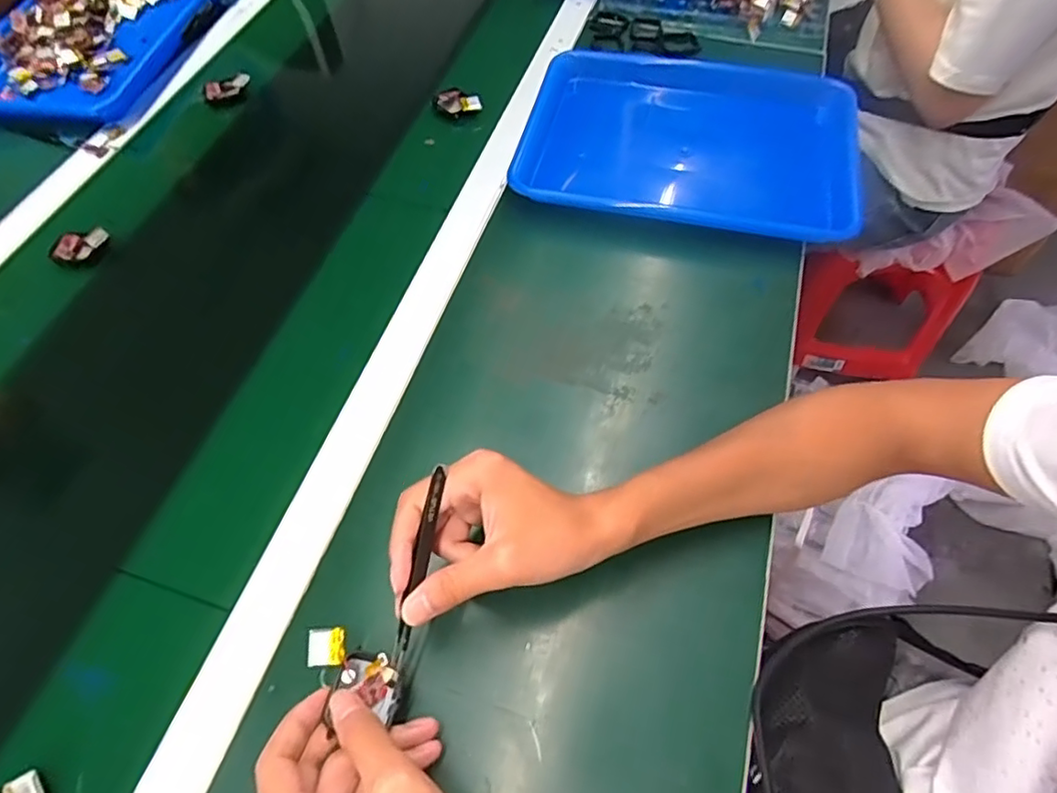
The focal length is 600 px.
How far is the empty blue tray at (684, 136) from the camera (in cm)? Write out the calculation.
Opposite edges: (523, 131), (861, 182)
Real size across the line of sight ≈ 35.5 cm
Apparent size = √((861 − 523)² + (182 − 131)²) = 342 px
Depth = focal length × real size / apparent size = 600 × 35.5 / 342 = 62.3 cm
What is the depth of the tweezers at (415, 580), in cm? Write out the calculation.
Opposite edges: (443, 465), (393, 667)
Real size across the line of sight ≈ 11.9 cm
Apparent size = √((443 − 393)² + (667 − 465)²) = 208 px
Depth = focal length × real size / apparent size = 600 × 11.9 / 208 = 34.3 cm
